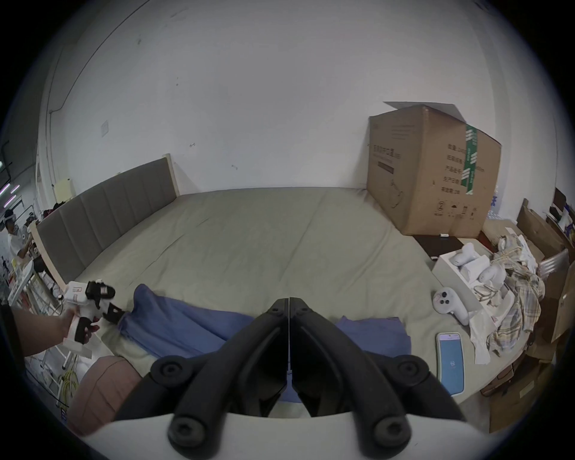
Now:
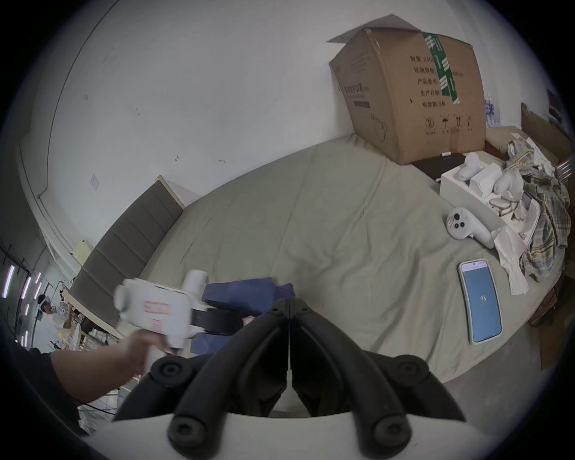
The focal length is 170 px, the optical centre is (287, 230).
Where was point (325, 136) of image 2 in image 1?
[338, 182]
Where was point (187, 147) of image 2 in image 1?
[208, 139]
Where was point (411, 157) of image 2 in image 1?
[414, 230]
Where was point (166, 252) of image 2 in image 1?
[148, 234]
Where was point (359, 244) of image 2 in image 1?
[358, 298]
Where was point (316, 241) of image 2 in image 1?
[318, 284]
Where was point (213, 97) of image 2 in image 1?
[254, 104]
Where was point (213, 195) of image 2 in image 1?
[214, 196]
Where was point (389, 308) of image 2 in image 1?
hidden
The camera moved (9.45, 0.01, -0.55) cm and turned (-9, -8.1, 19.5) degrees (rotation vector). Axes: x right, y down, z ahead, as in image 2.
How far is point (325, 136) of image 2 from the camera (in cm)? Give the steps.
In image 1: (338, 182)
Lens distortion: too large to triangulate
Depth ≈ 99.4 cm
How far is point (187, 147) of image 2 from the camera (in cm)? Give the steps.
In image 1: (208, 139)
Lens distortion: too large to triangulate
Depth ≈ 103.8 cm
